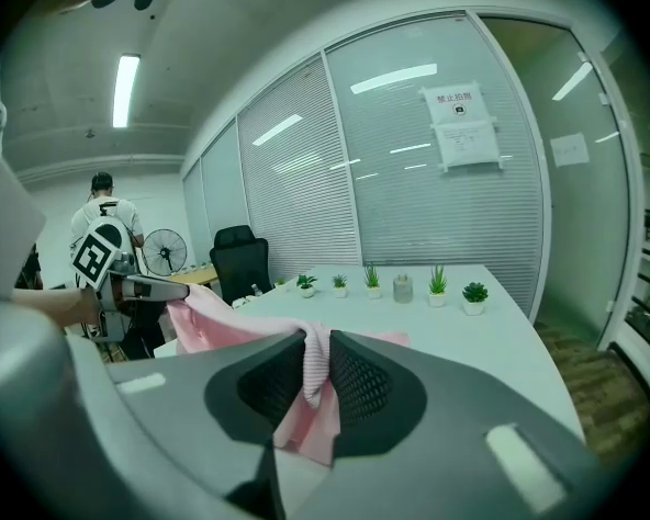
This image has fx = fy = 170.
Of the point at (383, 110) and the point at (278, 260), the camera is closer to the point at (383, 110).
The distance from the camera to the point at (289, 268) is 144 centimeters.
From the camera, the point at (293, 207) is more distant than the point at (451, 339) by 92 centimeters.
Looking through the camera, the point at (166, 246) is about 214 centimeters away.
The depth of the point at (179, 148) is 217 centimeters.
